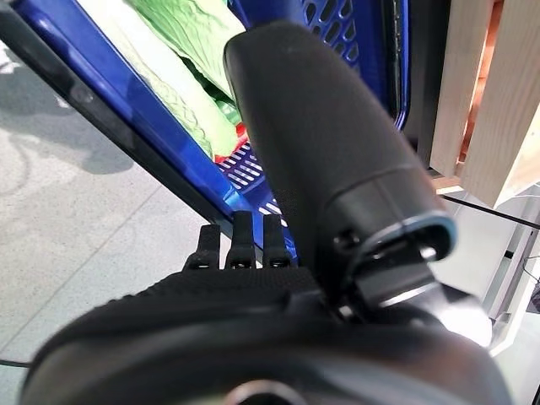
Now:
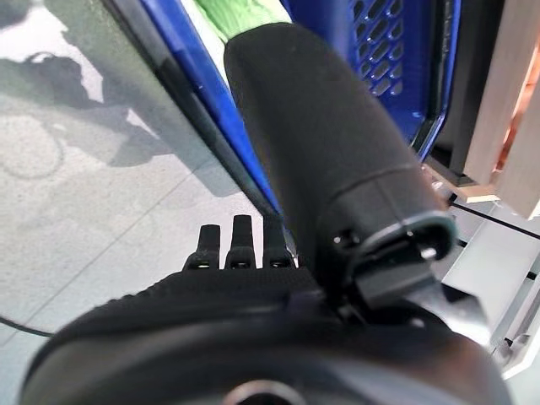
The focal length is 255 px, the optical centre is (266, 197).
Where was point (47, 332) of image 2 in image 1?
[23, 361]
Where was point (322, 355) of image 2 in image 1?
on the gripper
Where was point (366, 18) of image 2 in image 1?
[319, 20]
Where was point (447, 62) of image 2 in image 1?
[402, 60]
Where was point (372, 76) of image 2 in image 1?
hidden
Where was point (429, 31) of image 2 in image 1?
[381, 32]
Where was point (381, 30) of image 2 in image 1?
[335, 32]
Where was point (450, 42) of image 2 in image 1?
[402, 41]
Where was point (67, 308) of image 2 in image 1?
[40, 335]
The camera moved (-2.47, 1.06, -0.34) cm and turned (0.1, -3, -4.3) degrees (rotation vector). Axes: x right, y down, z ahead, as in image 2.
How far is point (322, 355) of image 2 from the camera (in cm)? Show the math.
In image 1: it moves with the camera, so can't triangulate
Depth ≈ 4.5 cm
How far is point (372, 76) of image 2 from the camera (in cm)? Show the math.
In image 1: hidden, so can't triangulate
Depth ≈ 38.2 cm
